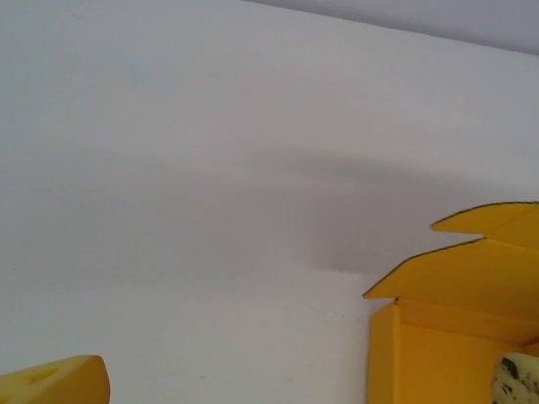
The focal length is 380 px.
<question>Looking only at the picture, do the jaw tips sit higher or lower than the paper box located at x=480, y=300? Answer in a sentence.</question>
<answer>In the picture, the jaw tips appear lower than the paper box located at x=480, y=300.</answer>
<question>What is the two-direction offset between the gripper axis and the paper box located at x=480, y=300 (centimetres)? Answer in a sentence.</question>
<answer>In the gripper's own frame, pointing the fingers straight at the paper box located at x=480, y=300 calls for a shift of 12.6 cm to the right and 8.7 cm down.</answer>
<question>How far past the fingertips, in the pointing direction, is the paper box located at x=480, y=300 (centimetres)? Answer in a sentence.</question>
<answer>Along the tool axis, the paper box located at x=480, y=300 sits beyond the tool tip by 15.1 cm.</answer>
